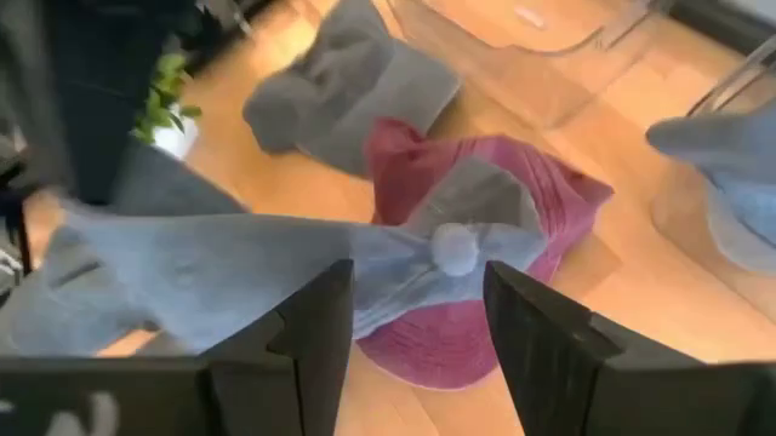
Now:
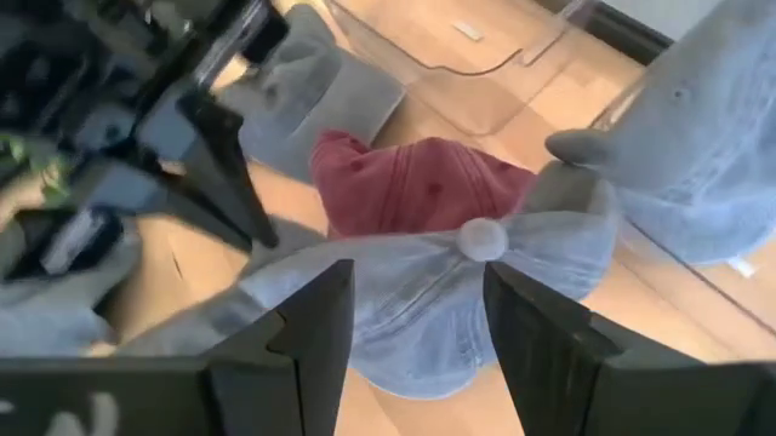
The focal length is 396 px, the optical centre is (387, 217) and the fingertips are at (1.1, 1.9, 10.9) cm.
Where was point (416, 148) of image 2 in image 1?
[473, 140]
